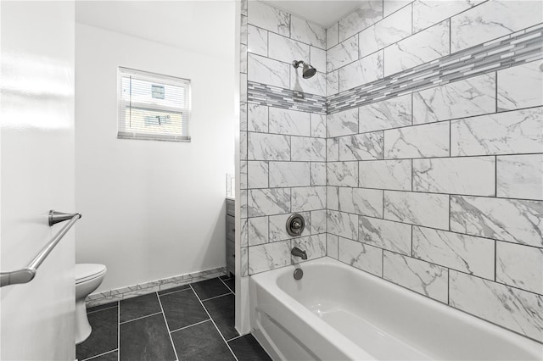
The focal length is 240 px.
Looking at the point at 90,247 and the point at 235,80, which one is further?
the point at 90,247

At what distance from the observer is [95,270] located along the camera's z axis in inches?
75.4

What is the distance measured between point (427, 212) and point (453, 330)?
2.10 ft

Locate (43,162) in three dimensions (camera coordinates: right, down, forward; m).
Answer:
(-0.66, -0.05, 0.71)

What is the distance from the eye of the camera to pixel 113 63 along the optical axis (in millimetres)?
2342

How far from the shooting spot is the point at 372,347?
1.53m

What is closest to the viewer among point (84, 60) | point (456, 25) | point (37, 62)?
point (37, 62)

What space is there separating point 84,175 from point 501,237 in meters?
3.03

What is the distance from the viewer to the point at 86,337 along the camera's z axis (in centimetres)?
177

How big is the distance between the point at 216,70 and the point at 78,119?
147 centimetres

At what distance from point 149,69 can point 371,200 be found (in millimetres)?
2467

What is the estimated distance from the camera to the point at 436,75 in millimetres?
1424

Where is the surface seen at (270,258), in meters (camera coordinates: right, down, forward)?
(-0.01, 0.61, 1.92)

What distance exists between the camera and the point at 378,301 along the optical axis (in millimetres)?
1694

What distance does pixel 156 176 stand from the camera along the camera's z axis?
2.53 m

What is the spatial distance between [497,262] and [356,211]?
859mm

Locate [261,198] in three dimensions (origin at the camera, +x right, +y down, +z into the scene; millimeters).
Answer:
(-75, 141, 1884)

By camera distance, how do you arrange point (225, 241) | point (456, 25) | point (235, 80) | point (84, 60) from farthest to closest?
point (225, 241)
point (84, 60)
point (235, 80)
point (456, 25)

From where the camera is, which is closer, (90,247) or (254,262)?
(254,262)

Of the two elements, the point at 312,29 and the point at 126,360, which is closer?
the point at 126,360

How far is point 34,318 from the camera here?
0.65 m

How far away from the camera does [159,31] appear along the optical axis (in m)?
2.34

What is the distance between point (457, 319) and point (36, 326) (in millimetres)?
1788
